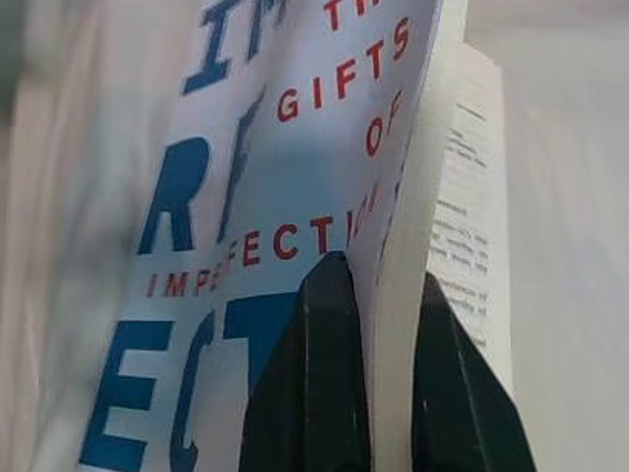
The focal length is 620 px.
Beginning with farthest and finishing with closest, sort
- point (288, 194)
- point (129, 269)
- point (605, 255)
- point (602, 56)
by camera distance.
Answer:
point (602, 56) > point (605, 255) > point (129, 269) > point (288, 194)

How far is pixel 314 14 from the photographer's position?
0.464 ft

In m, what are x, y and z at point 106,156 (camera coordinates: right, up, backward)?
(-0.072, 0.028, -0.215)

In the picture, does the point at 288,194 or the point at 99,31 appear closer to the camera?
the point at 288,194

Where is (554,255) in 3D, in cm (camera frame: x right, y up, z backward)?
(10.2, -0.8, -27.1)

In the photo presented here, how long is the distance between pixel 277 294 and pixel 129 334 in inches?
2.76

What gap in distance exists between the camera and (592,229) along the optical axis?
28.7cm

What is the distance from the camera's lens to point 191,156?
193 mm

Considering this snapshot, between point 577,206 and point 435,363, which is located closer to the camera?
point 435,363

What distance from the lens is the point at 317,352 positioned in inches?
2.98

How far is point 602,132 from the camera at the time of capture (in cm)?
31.6

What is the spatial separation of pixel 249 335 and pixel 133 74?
0.131m

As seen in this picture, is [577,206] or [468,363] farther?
[577,206]

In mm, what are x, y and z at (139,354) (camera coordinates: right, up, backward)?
(-48, -32, -174)

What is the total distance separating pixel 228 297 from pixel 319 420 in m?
0.080

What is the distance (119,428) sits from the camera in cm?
17.1

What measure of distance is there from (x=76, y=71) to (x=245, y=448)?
209mm

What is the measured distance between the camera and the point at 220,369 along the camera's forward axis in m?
0.141

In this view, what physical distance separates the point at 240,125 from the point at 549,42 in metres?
0.220

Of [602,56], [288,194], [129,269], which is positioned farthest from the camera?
[602,56]

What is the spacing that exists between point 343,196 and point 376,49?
0.095 ft

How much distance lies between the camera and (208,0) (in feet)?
0.733

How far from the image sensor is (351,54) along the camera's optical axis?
0.422 ft
